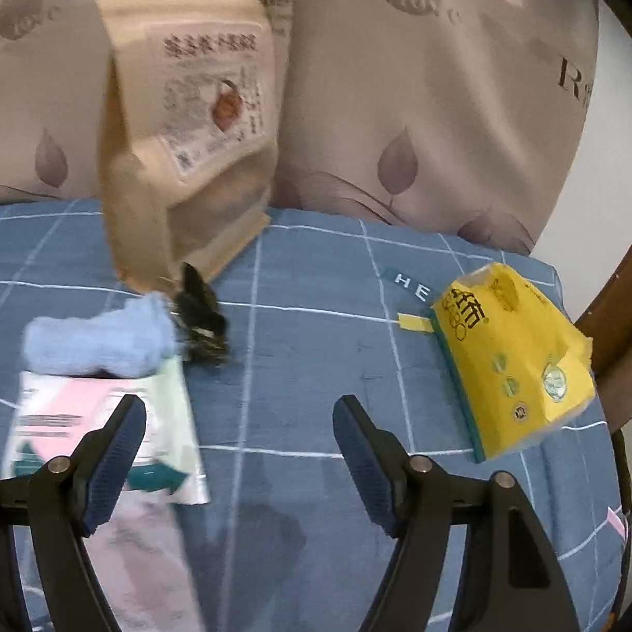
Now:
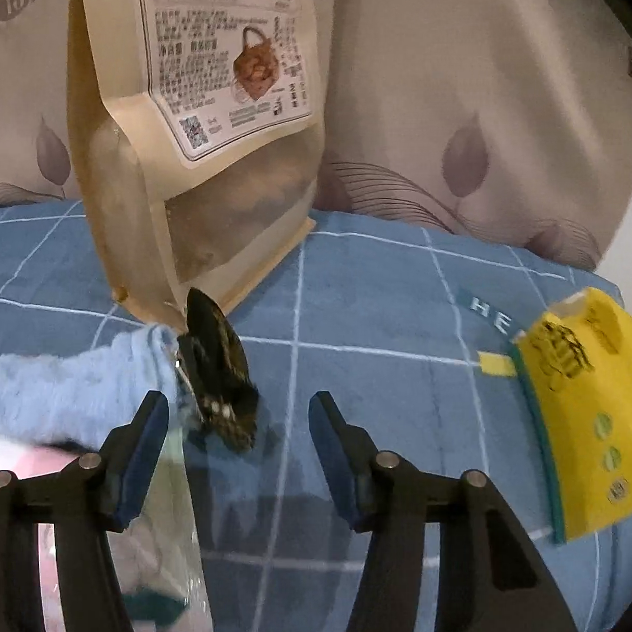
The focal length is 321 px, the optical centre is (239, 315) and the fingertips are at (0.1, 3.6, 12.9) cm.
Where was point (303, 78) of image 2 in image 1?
[261, 110]
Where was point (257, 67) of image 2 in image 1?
[226, 108]
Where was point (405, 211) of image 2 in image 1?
[347, 207]
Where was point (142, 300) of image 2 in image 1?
[139, 277]
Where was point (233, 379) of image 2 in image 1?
[213, 316]
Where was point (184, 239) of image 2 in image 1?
[177, 233]
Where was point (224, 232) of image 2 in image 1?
[202, 228]
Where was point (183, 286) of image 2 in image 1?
[175, 263]
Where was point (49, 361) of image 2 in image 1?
[77, 321]
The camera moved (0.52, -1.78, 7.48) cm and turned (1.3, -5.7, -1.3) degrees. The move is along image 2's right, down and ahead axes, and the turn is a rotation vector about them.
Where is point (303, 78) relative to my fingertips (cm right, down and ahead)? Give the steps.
Same point in image 1: (261, 110)
Lens distortion: too large to triangulate
Depth by eye ≈ 16.8 cm
Right of the camera ≈ 4.3 cm
Down from the camera ≈ -15.8 cm
From the fingertips = (right, down, depth) - fingertips = (4.3, -15.8, 16.8) - (0.1, 3.6, 12.9) = (4.2, -19.4, 3.9) cm
If I closed now, would that point be between the fingertips? no
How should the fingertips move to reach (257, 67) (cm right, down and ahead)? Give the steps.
Same point in image 1: (226, 108)
Lens distortion: too large to triangulate
Depth by eye ≈ 13.8 cm
Right of the camera ≈ 1.0 cm
Down from the camera ≈ -13.7 cm
From the fingertips = (right, down, depth) - fingertips = (1.0, -13.7, 13.8) - (0.1, 3.6, 12.9) = (0.9, -17.3, 0.9) cm
If I closed now, would that point be between the fingertips? no
